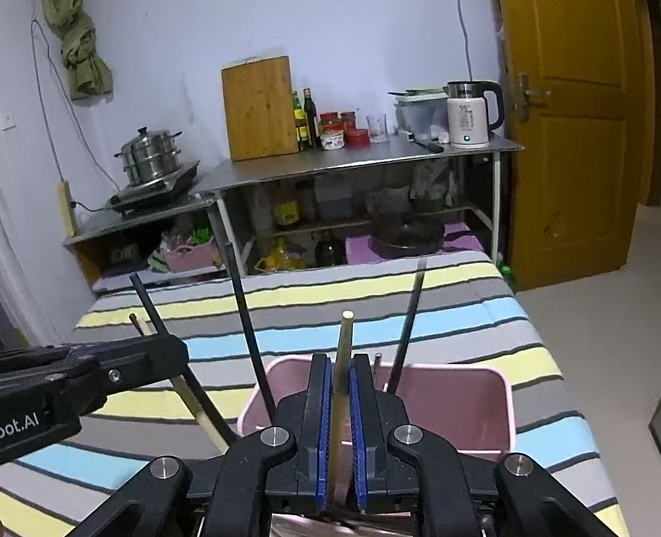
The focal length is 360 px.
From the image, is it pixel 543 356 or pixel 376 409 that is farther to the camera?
pixel 543 356

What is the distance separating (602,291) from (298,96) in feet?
5.66

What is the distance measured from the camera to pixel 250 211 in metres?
1.51

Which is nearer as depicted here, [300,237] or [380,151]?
[380,151]

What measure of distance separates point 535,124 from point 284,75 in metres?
1.04

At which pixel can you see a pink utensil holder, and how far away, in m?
(454,397), 0.203 m

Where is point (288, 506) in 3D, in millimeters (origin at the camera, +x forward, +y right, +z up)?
(64, -9, -51)

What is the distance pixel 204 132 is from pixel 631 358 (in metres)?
2.11

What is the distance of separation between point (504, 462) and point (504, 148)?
125.1 centimetres

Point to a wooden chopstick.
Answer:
(343, 351)

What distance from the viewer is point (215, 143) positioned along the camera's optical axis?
1531 mm

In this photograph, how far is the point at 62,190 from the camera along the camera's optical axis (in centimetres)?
114.5

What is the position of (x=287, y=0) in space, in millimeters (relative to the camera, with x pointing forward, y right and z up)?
(1225, -190, 1172)

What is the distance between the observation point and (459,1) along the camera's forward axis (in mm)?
1201

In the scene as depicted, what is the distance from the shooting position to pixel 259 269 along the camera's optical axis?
60.23 inches

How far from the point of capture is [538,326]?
4.268 ft

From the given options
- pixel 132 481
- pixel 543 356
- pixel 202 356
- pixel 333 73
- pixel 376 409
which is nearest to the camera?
pixel 132 481

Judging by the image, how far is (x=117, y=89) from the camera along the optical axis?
4.449ft

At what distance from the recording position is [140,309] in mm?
586
